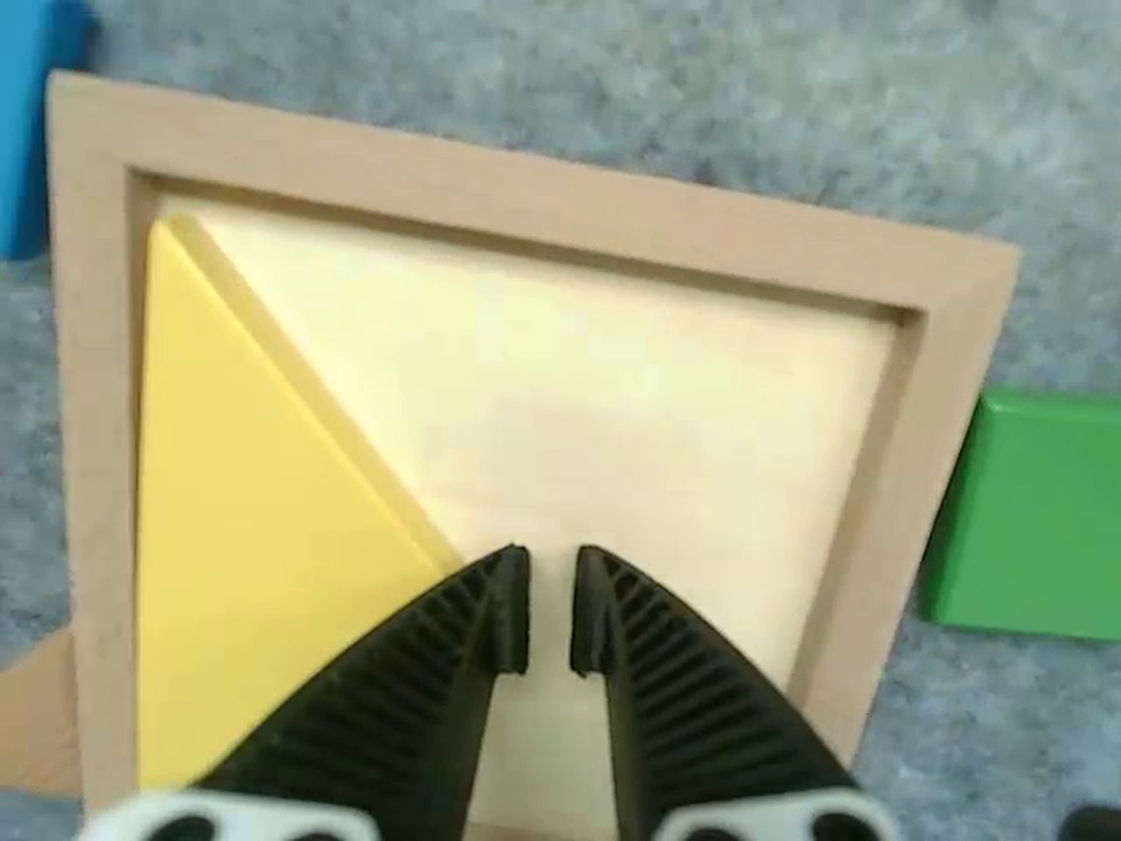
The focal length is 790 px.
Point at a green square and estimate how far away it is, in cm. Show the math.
Location: (1025, 542)
Endpoints: (1020, 629), (1035, 395)
Size in the image = sqrt((1035 - 1020)^2 + (629 - 395)^2) = 234 px
Real size: about 3.4 cm
Depth = focal length * real size / size in the image = 790 * 3.4 / 234 = 11.5 cm
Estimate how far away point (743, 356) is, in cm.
10.9
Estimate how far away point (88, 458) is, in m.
0.109
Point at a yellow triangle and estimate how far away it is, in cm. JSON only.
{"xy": [282, 542], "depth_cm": 11.2}
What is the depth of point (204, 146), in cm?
9.6
